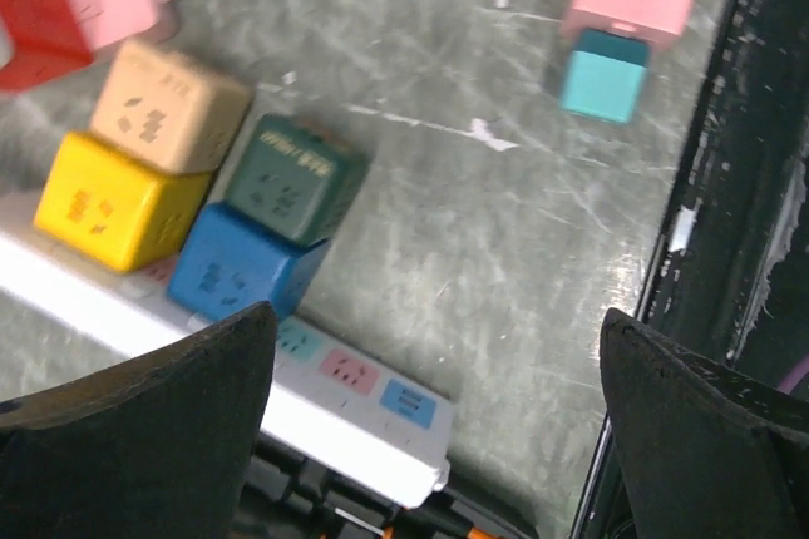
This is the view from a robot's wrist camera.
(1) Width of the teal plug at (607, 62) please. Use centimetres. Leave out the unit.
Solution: 4.2
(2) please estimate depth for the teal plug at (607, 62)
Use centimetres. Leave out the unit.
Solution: 30.0
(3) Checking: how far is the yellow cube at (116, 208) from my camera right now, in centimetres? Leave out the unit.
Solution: 29.4
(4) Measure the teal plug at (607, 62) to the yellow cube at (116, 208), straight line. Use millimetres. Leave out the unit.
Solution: 282
